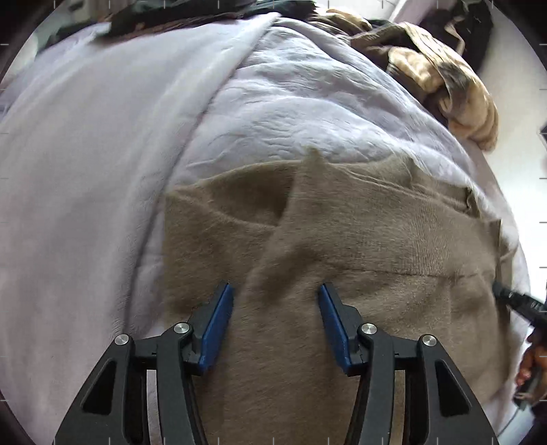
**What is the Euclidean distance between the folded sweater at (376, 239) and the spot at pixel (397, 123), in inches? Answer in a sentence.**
As the crow flies, the folded sweater at (376, 239) to the spot at pixel (397, 123) is 7.8 inches.

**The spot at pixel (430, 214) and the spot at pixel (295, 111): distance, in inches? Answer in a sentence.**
The spot at pixel (430, 214) and the spot at pixel (295, 111) sit about 6.3 inches from each other.

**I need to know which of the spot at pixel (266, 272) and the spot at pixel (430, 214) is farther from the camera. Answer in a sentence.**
Of the spot at pixel (266, 272) and the spot at pixel (430, 214), the more distant from the viewpoint is the spot at pixel (430, 214).

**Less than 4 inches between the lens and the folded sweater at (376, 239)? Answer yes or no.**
No.

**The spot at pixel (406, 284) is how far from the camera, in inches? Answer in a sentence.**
Relative to the camera, the spot at pixel (406, 284) sits at a depth of 4.8 inches.

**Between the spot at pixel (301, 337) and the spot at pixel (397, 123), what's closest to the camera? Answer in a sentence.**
Of the spot at pixel (301, 337) and the spot at pixel (397, 123), nearest the camera position is the spot at pixel (301, 337).

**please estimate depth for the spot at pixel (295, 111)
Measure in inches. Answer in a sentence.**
In camera coordinates, the spot at pixel (295, 111) has a depth of 7.1 inches.

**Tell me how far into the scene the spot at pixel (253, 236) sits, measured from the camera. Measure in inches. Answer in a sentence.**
Relative to the camera, the spot at pixel (253, 236) sits at a depth of 4.9 inches.

